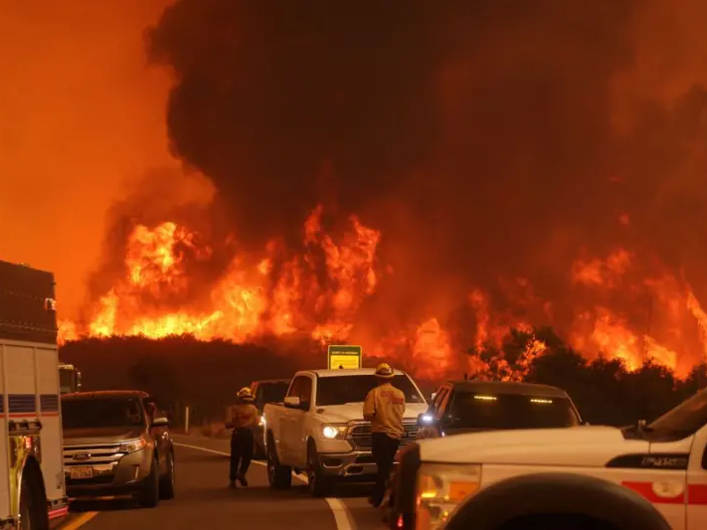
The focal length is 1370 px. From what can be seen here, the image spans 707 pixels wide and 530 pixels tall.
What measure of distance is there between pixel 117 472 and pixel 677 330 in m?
59.5

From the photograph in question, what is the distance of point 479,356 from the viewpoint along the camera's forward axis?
5295cm

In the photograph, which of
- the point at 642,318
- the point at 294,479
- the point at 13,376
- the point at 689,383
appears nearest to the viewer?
the point at 13,376

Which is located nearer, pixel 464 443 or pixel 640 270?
pixel 464 443

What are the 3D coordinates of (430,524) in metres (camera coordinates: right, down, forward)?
(0.37, 1.24, 6.56)

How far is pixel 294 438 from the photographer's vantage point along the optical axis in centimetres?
2158

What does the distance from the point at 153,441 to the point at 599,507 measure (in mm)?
14340

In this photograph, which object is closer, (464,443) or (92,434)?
(464,443)

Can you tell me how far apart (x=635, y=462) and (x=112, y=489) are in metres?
13.7

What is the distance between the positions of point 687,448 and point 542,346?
47.0 metres

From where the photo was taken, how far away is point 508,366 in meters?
52.6

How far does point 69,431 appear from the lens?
19519 mm

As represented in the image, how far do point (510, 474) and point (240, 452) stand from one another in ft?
54.0

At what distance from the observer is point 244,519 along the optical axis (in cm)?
1671

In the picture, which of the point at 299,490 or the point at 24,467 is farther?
the point at 299,490

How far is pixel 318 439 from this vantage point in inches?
802

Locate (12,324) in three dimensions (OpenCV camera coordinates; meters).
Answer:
(-3.10, 0.54, 12.48)

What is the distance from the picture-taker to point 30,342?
13234mm

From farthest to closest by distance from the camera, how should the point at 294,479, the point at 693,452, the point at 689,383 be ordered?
1. the point at 689,383
2. the point at 294,479
3. the point at 693,452

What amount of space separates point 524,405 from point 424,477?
9.97 meters

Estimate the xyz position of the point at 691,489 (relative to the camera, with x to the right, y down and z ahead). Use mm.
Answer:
(1513, 1006, 6126)

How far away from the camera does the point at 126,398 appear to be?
20563 mm

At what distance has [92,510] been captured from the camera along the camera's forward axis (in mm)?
19267
